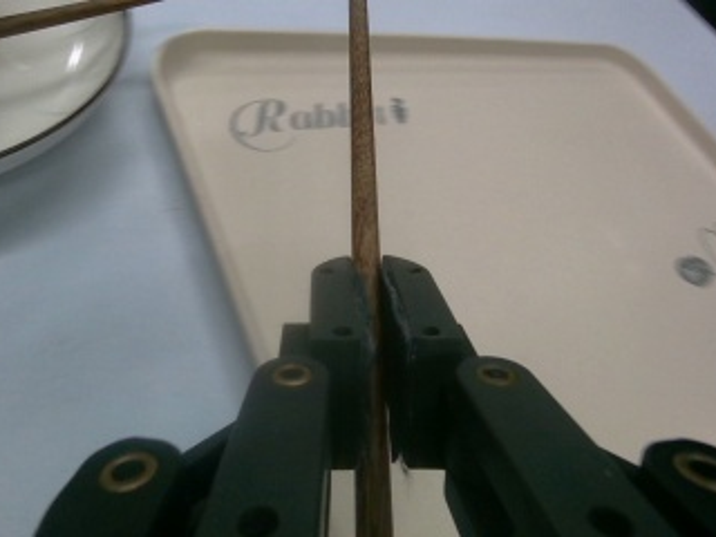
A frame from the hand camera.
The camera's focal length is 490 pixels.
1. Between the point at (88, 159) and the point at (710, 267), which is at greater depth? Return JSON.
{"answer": "point at (710, 267)"}
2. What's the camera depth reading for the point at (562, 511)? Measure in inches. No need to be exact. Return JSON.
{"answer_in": 2}
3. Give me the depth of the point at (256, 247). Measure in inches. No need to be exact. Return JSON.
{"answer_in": 7}
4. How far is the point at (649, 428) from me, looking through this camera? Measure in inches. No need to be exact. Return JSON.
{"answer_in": 9}
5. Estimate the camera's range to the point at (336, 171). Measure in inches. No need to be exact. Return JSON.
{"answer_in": 9}
